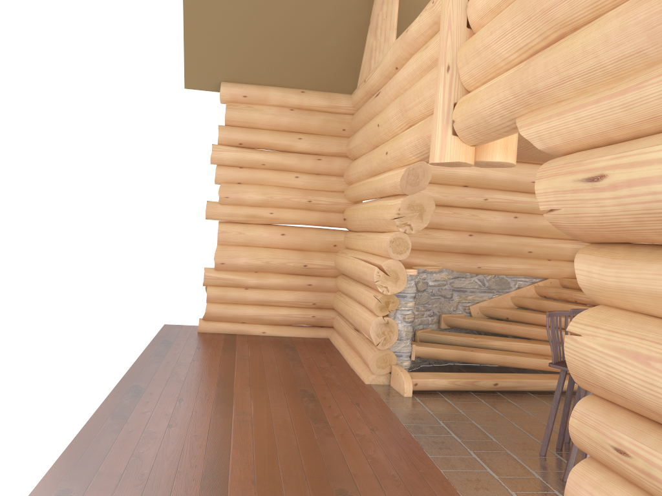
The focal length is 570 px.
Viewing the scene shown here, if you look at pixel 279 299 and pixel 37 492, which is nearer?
pixel 37 492

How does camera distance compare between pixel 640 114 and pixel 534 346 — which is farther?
pixel 534 346

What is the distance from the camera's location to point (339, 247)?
10.4 metres

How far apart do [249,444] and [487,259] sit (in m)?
5.15

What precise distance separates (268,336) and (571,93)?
25.1 feet

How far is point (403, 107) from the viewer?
260 inches

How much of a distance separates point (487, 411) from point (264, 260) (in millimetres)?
4875

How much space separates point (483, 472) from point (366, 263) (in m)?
3.55

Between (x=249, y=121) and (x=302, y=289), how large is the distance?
10.1ft

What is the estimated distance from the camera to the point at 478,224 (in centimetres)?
872

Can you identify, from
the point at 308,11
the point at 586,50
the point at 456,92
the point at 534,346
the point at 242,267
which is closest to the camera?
the point at 586,50

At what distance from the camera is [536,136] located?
357 cm

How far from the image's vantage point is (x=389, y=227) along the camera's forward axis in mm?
7410

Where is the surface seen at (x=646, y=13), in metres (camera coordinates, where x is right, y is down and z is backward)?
(1.41, -1.05, -2.56)

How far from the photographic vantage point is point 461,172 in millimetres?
8591

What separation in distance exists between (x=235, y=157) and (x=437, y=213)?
11.9 ft

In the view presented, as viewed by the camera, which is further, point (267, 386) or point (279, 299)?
point (279, 299)

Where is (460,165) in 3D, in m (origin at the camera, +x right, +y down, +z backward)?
(1.16, -0.75, -5.14)

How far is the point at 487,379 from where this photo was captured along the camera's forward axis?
23.7 feet

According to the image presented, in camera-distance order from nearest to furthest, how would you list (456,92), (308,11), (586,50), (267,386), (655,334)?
1. (655,334)
2. (586,50)
3. (456,92)
4. (267,386)
5. (308,11)

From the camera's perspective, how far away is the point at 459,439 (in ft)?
18.2

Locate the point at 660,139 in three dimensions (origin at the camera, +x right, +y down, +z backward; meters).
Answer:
(1.42, -0.47, -2.46)

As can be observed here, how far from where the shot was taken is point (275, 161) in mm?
9974
